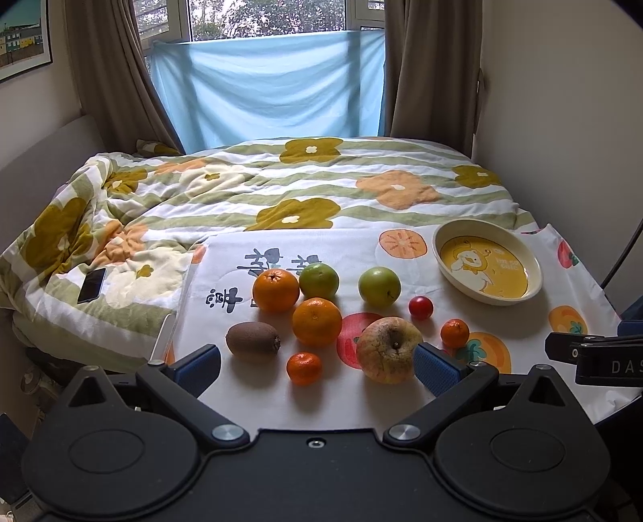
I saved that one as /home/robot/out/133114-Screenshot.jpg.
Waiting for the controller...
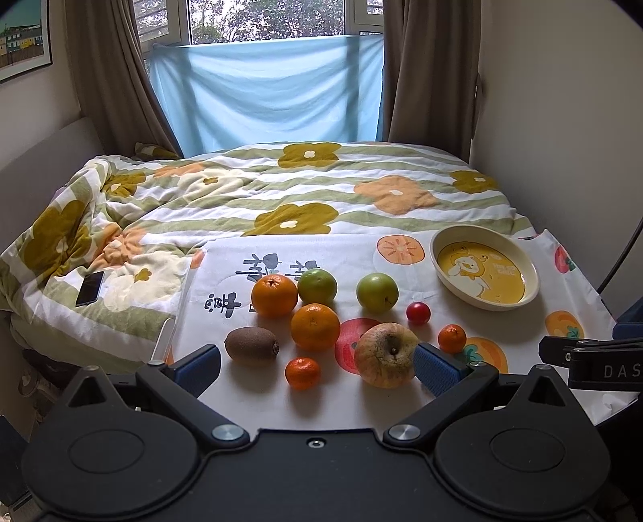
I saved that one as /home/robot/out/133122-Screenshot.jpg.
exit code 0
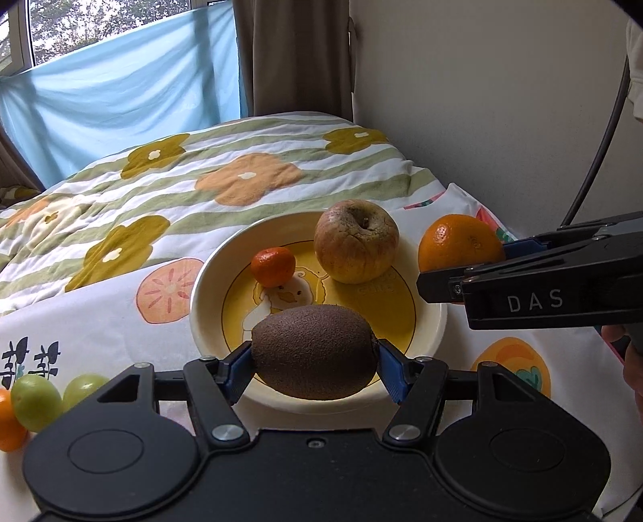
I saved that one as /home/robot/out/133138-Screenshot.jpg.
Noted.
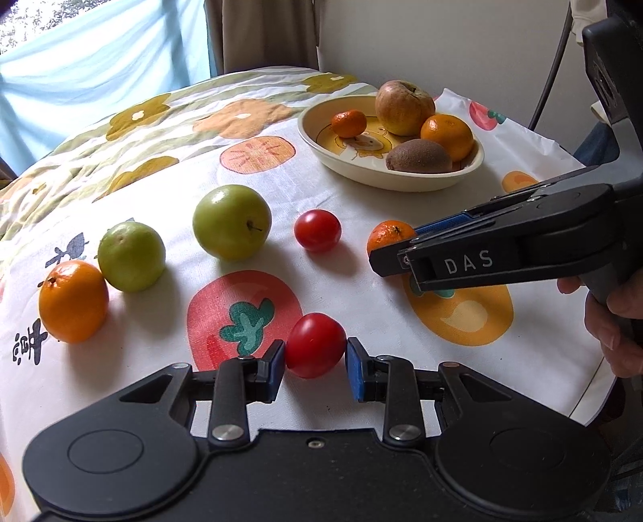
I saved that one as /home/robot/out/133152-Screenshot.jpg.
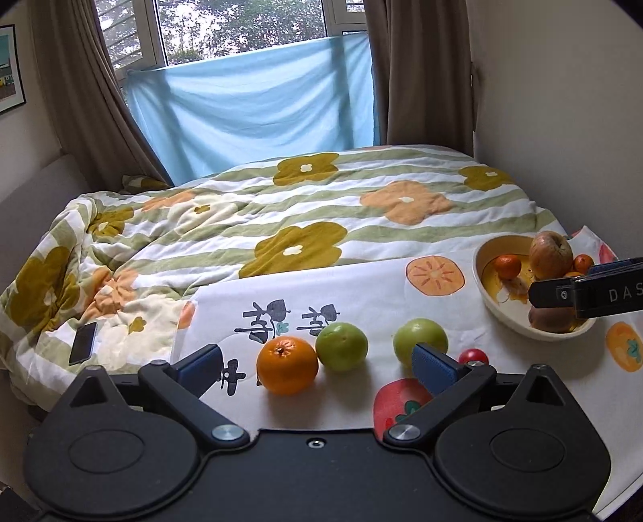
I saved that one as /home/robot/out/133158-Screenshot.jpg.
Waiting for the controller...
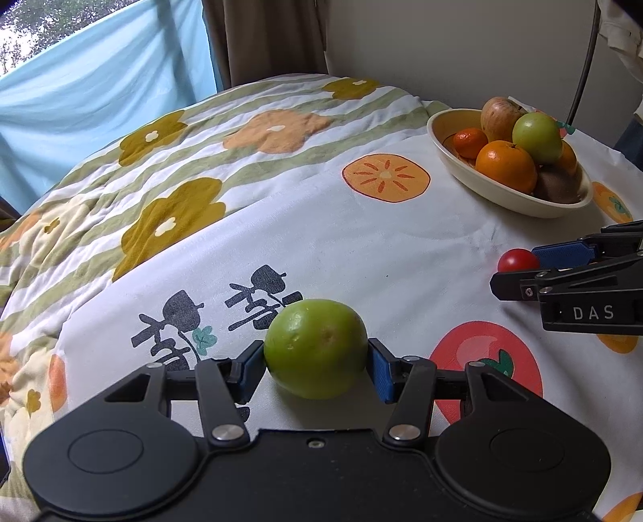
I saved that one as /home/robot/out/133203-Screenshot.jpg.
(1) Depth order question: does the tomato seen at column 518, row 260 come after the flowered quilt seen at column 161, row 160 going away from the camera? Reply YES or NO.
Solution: NO
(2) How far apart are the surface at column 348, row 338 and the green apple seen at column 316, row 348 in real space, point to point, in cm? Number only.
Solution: 1.4
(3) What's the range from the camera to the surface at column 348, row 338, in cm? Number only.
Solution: 12.3
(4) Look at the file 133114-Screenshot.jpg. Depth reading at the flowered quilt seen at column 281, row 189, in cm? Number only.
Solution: 101.5
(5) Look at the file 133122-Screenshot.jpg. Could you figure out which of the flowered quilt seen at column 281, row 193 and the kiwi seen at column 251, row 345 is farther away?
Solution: flowered quilt
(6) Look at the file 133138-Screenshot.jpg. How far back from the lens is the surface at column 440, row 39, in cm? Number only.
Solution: 63.7
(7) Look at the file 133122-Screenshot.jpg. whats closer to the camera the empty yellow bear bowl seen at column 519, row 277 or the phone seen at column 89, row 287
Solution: empty yellow bear bowl
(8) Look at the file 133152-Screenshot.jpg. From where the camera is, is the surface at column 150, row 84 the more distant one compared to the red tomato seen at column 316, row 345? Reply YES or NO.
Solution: YES
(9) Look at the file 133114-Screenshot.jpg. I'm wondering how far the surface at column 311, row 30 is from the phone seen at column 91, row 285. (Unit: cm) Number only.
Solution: 155.6
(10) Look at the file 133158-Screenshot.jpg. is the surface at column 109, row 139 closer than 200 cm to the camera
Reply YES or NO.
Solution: YES
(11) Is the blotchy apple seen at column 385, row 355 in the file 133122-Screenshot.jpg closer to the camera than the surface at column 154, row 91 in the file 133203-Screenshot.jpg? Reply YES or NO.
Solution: YES
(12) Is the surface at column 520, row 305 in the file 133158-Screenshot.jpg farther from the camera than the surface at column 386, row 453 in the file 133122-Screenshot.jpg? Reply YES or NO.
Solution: YES
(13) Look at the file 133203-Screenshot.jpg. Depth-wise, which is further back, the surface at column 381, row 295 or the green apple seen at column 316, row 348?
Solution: surface at column 381, row 295
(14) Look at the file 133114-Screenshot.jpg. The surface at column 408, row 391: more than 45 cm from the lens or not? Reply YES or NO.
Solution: NO
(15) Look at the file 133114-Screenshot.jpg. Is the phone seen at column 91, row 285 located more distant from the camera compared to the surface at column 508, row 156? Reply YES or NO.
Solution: NO
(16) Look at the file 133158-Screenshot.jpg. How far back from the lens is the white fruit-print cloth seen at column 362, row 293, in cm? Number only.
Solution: 38.1
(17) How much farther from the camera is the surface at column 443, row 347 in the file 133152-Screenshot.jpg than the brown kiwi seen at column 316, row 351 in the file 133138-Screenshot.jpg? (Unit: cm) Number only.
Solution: 4.7
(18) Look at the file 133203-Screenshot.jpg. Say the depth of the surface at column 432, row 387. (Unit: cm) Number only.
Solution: 8.2
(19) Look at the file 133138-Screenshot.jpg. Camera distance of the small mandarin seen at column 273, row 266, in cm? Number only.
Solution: 24.2
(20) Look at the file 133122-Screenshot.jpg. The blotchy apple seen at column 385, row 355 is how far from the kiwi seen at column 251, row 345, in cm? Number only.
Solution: 14.4
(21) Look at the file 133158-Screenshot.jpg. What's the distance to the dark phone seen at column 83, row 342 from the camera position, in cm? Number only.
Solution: 60.0
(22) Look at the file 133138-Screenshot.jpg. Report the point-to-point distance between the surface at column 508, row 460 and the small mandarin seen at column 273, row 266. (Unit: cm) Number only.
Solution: 21.7
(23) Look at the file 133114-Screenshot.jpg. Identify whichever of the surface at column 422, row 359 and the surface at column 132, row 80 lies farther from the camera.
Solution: surface at column 132, row 80
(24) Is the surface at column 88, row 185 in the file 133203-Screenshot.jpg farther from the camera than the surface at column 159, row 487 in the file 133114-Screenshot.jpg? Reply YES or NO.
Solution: YES
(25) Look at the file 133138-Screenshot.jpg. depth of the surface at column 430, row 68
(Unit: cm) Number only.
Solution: 74.3
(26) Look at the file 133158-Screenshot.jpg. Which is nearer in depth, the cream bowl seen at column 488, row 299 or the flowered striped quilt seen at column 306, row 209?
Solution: cream bowl
